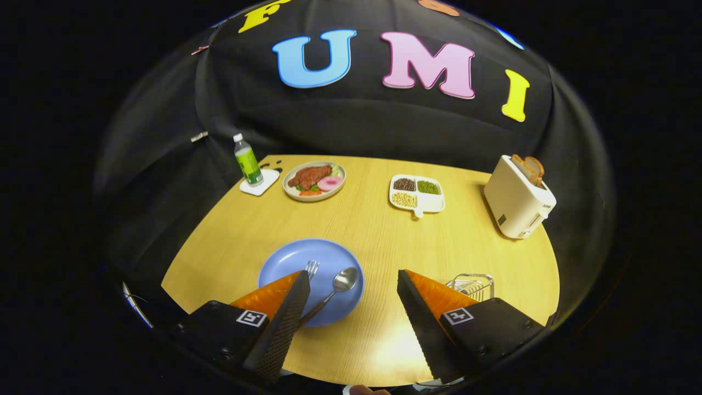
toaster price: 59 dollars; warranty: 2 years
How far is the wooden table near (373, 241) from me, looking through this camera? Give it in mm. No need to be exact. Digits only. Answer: 388
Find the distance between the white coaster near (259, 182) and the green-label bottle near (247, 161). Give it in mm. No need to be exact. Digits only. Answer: 109
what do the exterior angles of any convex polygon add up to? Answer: they add up to 360 degrees, taking one at each vertex.
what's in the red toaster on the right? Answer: the toaster is white, and it has bread in it
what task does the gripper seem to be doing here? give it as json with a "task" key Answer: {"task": "handling cutlery at the blue plate"}
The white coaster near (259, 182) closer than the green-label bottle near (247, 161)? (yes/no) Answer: No
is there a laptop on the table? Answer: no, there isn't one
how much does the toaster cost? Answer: 59 dollars
